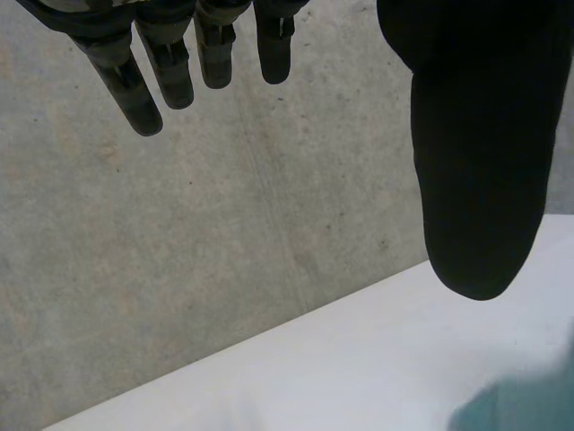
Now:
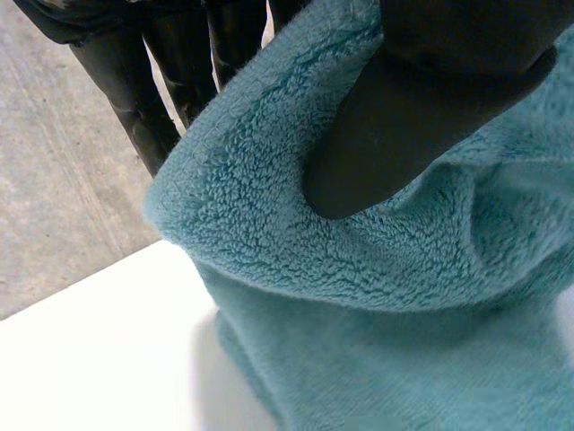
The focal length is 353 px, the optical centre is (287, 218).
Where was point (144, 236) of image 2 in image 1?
[325, 295]
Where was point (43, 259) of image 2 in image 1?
[252, 306]
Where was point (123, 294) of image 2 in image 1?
[319, 355]
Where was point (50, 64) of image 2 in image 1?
[276, 154]
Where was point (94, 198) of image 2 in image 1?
[292, 260]
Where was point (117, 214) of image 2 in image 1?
[307, 274]
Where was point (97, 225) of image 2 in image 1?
[291, 282]
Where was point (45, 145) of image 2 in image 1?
[264, 217]
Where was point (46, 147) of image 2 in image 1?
[265, 219]
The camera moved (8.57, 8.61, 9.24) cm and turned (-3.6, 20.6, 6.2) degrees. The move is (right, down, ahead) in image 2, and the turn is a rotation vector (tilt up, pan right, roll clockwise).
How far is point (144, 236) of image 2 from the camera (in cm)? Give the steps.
In image 1: (325, 295)
Lens distortion: small
Corrected for the turn = (325, 295) rotated by (3.6, -20.6, -6.2) degrees = (204, 276)
Disparity in x = 204 − 144 = 60 px
Pixels from centre = 204 − 287 = -83 px
Depth = (focal length × move right − pixels from centre × move ahead) ÷ disparity = (353 × 8.57 − (-83) × 9.24) ÷ 60 = (3025.21 − (-766.92)) ÷ 60 = 3792.13 ÷ 60 = 63.2 cm
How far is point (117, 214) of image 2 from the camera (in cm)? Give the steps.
In image 1: (307, 274)
Lens distortion: small
Corrected for the turn = (307, 274) rotated by (3.6, -20.6, -6.2) degrees = (182, 258)
Disparity in x = 182 − 117 = 65 px
Pixels from centre = 182 − 287 = -105 px
Depth = (focal length × move right − pixels from centre × move ahead) ÷ disparity = (353 × 8.57 − (-105) × 9.24) ÷ 65 = (3025.21 − (-970.2)) ÷ 65 = 3995.41 ÷ 65 = 61.5 cm
